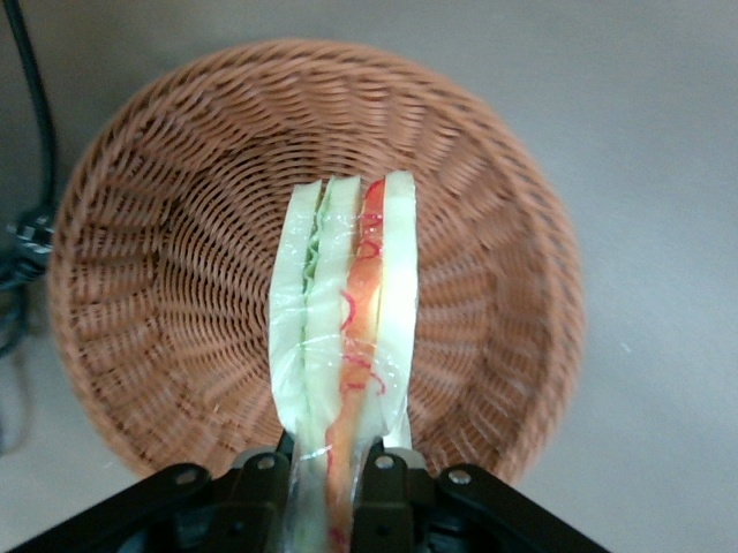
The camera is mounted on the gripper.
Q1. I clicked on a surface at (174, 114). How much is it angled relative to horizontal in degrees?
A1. 60

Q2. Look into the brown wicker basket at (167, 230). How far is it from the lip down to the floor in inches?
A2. 1.8

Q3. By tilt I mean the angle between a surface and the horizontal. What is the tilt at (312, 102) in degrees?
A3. 58

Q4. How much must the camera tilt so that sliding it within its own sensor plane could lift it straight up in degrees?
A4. 76

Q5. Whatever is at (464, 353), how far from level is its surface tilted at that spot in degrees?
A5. 5

